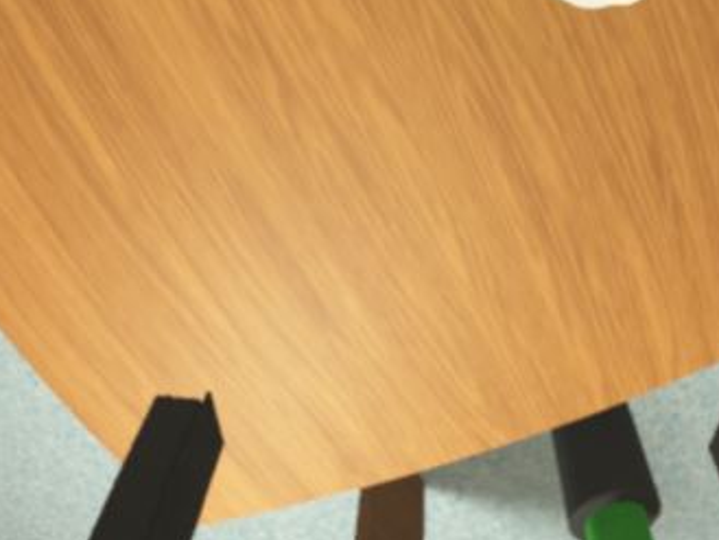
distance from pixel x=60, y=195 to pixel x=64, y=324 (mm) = 118
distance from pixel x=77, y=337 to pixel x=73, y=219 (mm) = 111
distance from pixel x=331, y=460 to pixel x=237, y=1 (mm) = 369
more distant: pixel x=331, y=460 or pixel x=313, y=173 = pixel x=331, y=460
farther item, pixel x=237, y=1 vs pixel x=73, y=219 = pixel x=73, y=219
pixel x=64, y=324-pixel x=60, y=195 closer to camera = pixel x=60, y=195
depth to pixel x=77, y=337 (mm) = 469
